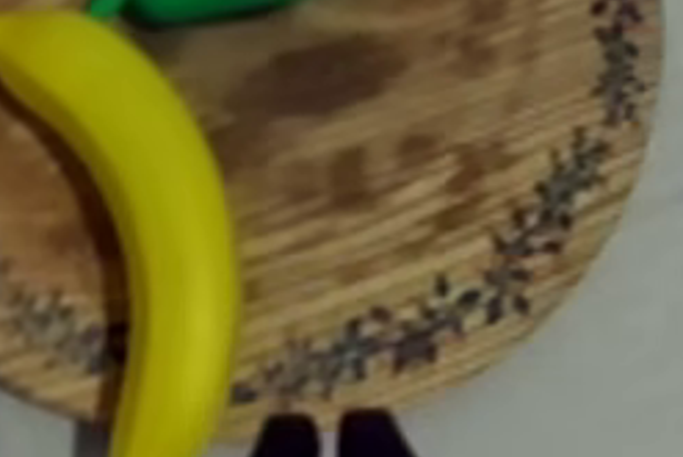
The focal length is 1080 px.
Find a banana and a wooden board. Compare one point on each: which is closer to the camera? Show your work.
Banana: at (134, 236), depth ≈ 30.1 cm
Wooden board: at (490, 84), depth ≈ 37.5 cm
Comparison: 30.1 < 37.5
Closer to the camera: banana
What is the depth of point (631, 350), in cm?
39.1
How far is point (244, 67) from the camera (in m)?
0.350
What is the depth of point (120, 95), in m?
0.301
